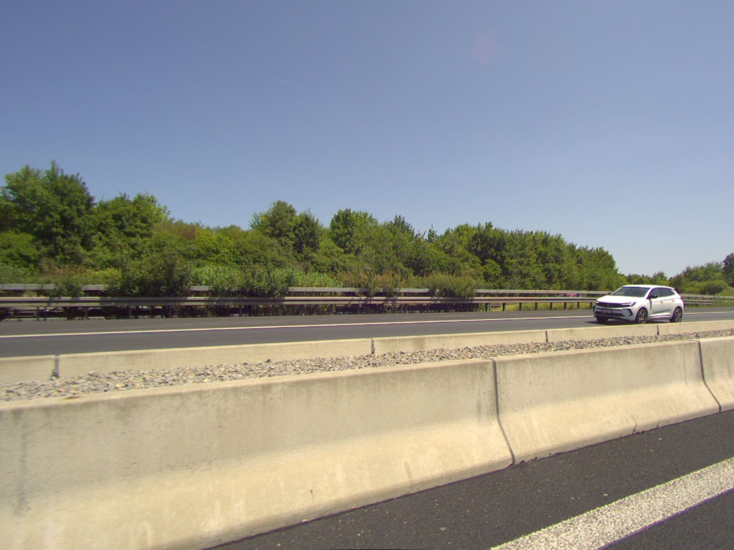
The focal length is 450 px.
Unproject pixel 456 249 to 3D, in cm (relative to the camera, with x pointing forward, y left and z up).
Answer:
(6549, -1304, 365)

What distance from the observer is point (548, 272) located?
75.6 m

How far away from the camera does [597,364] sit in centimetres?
456

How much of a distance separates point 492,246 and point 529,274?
30.5 ft

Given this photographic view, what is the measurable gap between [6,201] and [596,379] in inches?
1709

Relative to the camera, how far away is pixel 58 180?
3689cm

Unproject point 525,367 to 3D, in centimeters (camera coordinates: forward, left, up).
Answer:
(407, -144, -81)

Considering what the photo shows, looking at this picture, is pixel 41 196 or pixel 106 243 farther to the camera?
pixel 106 243

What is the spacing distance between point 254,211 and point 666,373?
59.3 meters

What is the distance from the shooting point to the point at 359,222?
62492 millimetres

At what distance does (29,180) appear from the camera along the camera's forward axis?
35368 millimetres

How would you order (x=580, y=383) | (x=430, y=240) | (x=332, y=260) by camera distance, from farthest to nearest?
(x=430, y=240) > (x=332, y=260) > (x=580, y=383)

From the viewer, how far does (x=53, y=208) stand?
35.9m

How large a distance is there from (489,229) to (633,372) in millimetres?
66259

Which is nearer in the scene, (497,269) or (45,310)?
(45,310)

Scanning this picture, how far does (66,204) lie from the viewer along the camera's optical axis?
36.6 m

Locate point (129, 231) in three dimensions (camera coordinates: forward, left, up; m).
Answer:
(39.88, 20.69, 3.66)

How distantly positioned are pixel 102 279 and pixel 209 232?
93.3 feet

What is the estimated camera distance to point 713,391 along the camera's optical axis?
5.46m

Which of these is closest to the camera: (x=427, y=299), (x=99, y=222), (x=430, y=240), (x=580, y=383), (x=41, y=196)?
(x=580, y=383)

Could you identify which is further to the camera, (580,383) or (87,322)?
(87,322)

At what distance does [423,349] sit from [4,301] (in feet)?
48.2

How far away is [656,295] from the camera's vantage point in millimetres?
18614
